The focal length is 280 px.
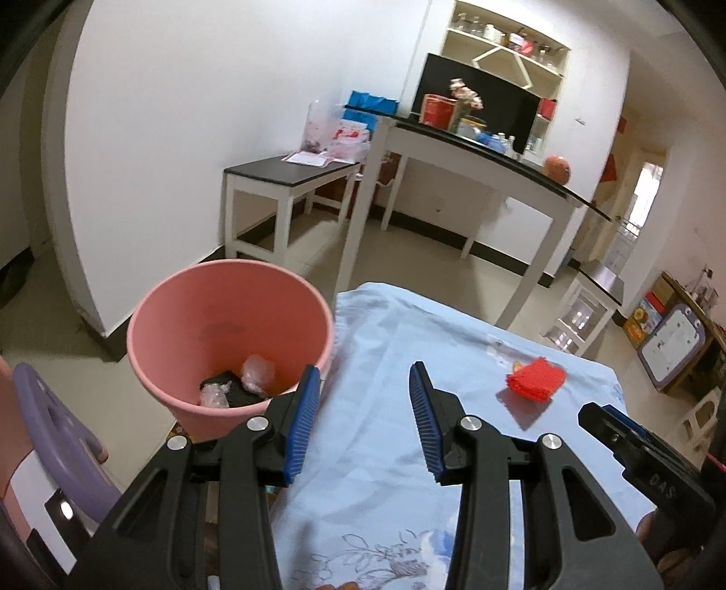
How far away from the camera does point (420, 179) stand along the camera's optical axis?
180.5cm

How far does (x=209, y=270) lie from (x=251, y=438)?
0.31 meters

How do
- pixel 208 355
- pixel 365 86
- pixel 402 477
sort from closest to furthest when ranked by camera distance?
pixel 402 477, pixel 208 355, pixel 365 86

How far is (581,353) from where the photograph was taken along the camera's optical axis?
1160 mm

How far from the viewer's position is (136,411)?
54.3 centimetres

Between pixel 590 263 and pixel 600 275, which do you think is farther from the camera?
pixel 590 263

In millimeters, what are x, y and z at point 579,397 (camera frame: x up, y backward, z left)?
(-157, -325, -342)

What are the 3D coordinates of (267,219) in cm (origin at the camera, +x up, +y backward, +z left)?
(42.2, -138.7, 51.9)

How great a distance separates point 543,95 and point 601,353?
186.4 cm

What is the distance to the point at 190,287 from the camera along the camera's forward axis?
0.31 meters

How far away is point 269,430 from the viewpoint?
7.4 centimetres

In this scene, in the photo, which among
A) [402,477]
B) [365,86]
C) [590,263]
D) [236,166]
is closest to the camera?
[402,477]

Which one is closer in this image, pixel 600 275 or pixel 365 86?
pixel 600 275

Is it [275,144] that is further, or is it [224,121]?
[275,144]

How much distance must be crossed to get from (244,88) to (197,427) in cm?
109.7

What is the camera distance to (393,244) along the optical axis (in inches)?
69.01

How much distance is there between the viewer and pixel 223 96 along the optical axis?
2.238 ft

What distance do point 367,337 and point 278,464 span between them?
263mm

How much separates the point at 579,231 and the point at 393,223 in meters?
2.54

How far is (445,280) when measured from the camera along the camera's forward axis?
1560 millimetres

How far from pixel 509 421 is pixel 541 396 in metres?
0.05

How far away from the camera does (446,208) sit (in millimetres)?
1871

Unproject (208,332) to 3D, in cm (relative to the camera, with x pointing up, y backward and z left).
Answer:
(-4.9, -36.0, 22.8)
